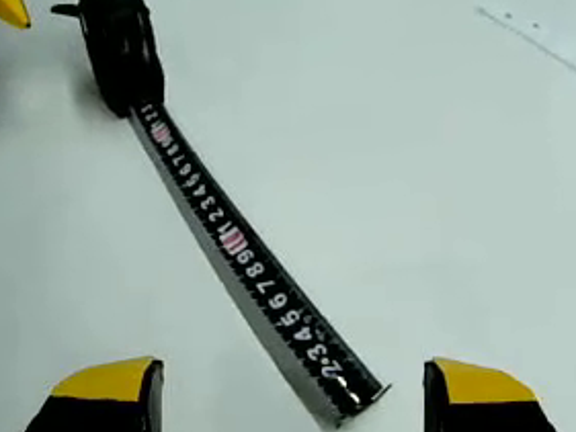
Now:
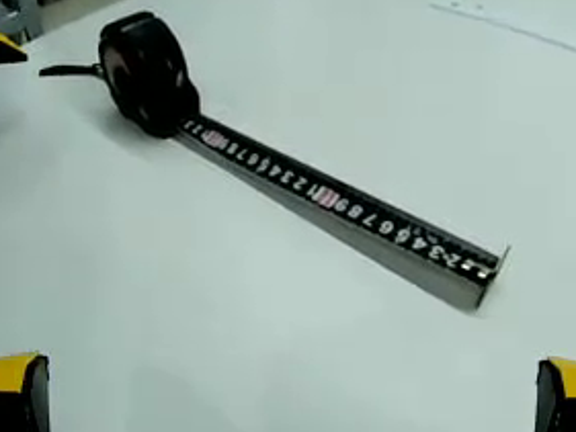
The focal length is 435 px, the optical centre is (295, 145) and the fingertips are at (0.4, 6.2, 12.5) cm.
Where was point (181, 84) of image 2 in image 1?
[149, 61]
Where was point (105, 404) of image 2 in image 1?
out of view
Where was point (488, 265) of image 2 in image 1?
[366, 389]
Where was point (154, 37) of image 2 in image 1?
[129, 8]
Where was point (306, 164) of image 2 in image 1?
[227, 196]
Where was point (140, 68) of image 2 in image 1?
[101, 43]
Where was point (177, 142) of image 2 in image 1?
[129, 125]
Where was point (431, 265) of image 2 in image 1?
[302, 366]
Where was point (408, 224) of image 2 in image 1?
[302, 307]
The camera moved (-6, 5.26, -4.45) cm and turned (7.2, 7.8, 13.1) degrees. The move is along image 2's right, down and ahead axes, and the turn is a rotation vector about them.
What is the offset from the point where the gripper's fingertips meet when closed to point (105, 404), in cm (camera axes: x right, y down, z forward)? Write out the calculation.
Match in image 1: out of view, so can't triangulate
Depth ≈ 15.2 cm
Right of the camera ≈ -8.3 cm
Down from the camera ≈ 11.3 cm
Offset = (right, down, depth) - fingertips = (-8.3, 11.3, 15.2) - (0.4, 6.2, 12.5) = (-8.7, 5.1, 2.7) cm
Between the fingers? no
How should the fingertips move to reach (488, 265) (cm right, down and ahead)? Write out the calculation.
Match in image 1: (366, 389)
Lens distortion: too large to triangulate
Depth ≈ 18.7 cm
Right of the camera ≈ 9.1 cm
Down from the camera ≈ 5.7 cm
Offset = (right, down, depth) - fingertips = (9.1, 5.7, 18.7) - (0.4, 6.2, 12.5) = (8.7, -0.5, 6.2) cm
Between the fingers? no
